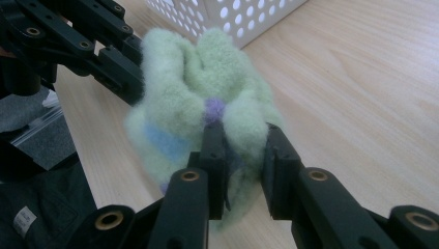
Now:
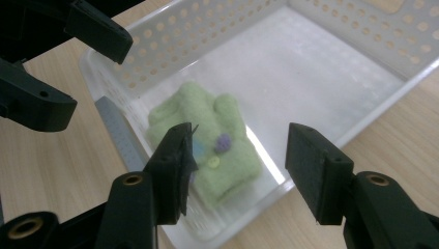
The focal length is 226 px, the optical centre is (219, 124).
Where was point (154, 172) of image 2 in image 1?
on the gripper
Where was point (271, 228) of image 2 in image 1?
[265, 50]
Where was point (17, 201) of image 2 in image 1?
[62, 75]
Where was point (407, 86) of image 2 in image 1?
out of view
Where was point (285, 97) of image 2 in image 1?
out of view
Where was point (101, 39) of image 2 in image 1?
moved
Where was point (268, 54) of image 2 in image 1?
out of view
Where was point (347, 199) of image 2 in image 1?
on the gripper
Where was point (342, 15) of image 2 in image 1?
out of view
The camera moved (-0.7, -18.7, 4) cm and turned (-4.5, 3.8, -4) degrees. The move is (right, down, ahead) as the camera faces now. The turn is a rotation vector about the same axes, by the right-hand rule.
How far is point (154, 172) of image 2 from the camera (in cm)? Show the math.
In image 1: it moves with the camera, so can't triangulate
Depth by eye ~ 6.8 cm
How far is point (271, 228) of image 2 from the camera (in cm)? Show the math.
In image 1: (265, 50)
Lens distortion: small
Without the rotation = (265, 50) rotated by (4.5, -3.8, 4) degrees = (256, 34)
Disparity in y = 34 - 228 = -194 px
Pixels from centre = 34 - 124 = -90 px
Depth = (focal length * move down - pixels from centre * move ahead) / disparity = (226 * (-18.7) - (-90) * 4) / (-194) = (-4226.2 - (-360)) / (-194) = -3866.2 / (-194) = 19.9 cm
